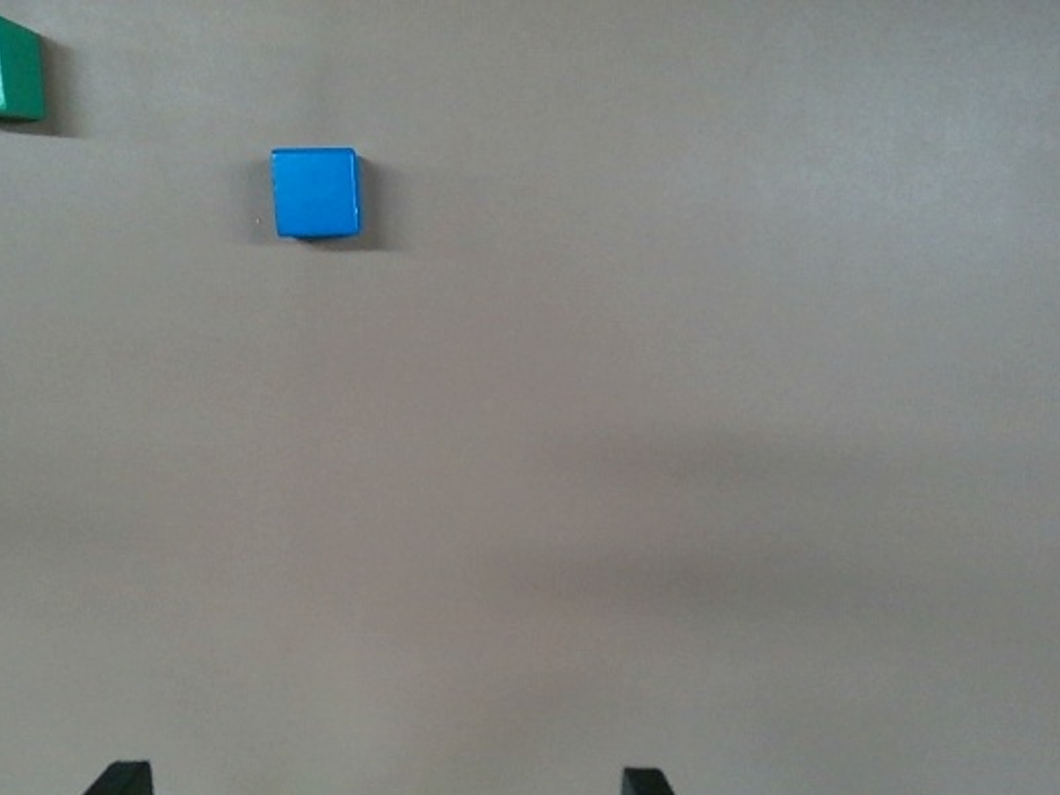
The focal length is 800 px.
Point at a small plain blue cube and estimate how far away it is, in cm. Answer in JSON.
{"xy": [317, 194], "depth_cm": 46.7}
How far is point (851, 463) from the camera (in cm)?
58.6
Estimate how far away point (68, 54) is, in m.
0.488
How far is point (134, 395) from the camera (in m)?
0.556
